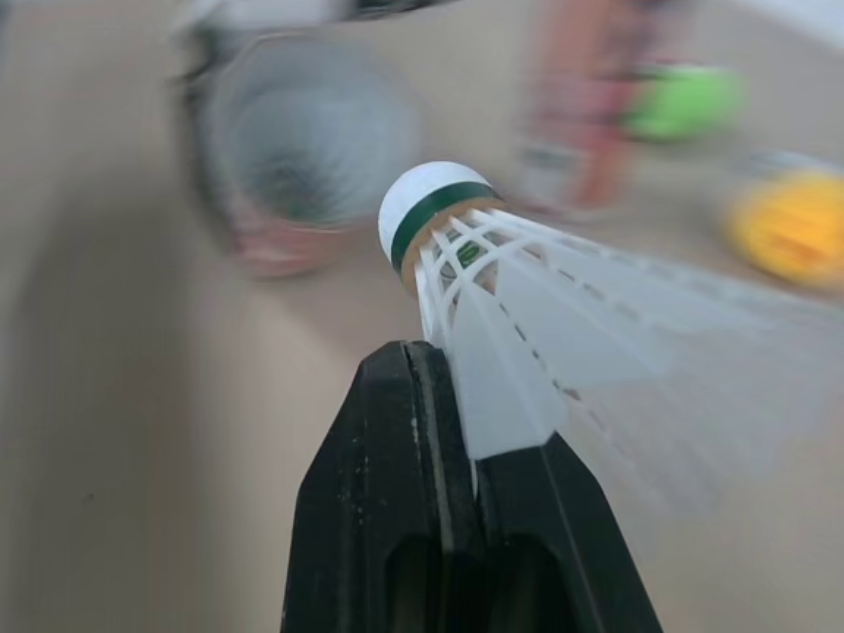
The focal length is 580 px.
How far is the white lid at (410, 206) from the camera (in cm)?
11.9
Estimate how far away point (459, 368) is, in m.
0.074
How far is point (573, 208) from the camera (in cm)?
34.3
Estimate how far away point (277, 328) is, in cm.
28.4
